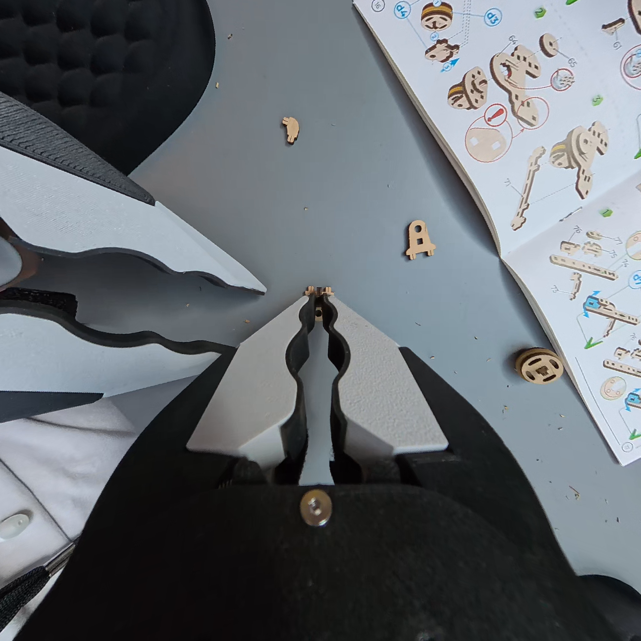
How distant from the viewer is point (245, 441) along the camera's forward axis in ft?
0.21

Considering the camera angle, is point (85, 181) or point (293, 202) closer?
point (85, 181)

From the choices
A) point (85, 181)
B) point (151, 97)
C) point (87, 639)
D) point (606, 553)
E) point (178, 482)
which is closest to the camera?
point (87, 639)

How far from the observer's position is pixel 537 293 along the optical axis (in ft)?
0.48

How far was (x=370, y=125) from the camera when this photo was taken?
0.469ft

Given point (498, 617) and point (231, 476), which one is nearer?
point (498, 617)

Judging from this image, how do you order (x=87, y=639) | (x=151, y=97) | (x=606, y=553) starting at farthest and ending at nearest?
(x=606, y=553) > (x=151, y=97) > (x=87, y=639)

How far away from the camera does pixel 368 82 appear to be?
140 mm

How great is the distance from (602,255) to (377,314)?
0.12 m

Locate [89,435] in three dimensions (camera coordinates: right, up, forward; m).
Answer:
(-0.183, -0.091, 0.213)

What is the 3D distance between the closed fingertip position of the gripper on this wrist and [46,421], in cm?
23.0

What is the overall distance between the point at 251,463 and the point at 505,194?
16.4cm

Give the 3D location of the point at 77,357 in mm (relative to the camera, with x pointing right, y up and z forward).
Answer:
(-84, -13, 93)

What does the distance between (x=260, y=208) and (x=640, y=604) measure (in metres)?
0.34

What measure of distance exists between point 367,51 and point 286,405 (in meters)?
0.18

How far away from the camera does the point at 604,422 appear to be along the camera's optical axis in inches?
6.41

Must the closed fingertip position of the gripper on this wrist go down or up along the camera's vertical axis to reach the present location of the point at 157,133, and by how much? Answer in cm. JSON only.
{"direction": "up", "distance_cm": 8.5}

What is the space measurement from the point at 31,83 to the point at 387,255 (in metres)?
0.19

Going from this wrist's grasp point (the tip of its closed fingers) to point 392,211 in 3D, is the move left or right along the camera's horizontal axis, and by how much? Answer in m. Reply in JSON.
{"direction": "right", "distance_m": 0.042}

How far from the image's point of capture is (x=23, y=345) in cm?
8.4

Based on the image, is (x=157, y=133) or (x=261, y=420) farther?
(x=157, y=133)

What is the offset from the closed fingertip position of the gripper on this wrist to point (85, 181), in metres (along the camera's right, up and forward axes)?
(-0.073, 0.031, -0.067)

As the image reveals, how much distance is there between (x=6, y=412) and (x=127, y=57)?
0.510 feet

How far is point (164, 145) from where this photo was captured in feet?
0.48

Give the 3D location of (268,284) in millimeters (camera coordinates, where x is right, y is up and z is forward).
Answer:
(-30, 21, 158)

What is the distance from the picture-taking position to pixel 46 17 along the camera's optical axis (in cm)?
12.3

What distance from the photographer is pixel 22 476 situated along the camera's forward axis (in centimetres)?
18.3
